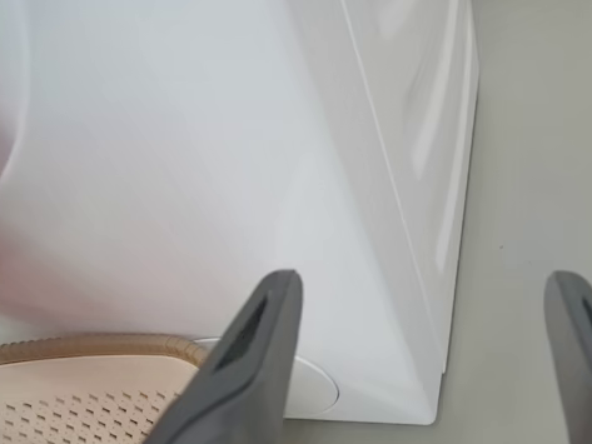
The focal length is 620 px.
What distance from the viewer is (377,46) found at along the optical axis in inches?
11.79

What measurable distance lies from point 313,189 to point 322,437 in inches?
10.22

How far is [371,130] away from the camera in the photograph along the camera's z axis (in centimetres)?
28.8

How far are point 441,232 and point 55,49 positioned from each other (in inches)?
11.19

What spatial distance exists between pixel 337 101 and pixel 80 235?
15.2cm

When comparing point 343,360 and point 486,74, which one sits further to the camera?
point 486,74

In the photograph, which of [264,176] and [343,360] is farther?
[343,360]

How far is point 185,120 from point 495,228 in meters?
0.368

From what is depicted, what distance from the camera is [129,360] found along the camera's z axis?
0.371 m

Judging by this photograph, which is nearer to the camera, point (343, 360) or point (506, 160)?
point (343, 360)

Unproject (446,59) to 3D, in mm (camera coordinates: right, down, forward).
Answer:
(120, -130, 482)

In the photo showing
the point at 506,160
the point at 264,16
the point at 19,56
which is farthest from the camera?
the point at 506,160

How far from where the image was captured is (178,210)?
0.289m

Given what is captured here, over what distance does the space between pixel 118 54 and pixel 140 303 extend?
161mm

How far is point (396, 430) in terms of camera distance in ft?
1.429

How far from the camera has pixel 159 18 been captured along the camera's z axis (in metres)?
0.217

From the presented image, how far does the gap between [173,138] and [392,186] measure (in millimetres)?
118

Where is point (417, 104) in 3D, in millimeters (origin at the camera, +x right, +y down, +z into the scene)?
(76, -73, 379)

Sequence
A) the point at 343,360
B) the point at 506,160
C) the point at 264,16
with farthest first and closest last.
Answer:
the point at 506,160
the point at 343,360
the point at 264,16

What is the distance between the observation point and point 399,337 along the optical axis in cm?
33.6

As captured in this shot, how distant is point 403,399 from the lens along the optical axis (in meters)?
0.386

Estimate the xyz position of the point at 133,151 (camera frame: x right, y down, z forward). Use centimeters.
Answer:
(-6.4, -2.8, 26.9)

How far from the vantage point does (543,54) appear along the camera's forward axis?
70.7 cm
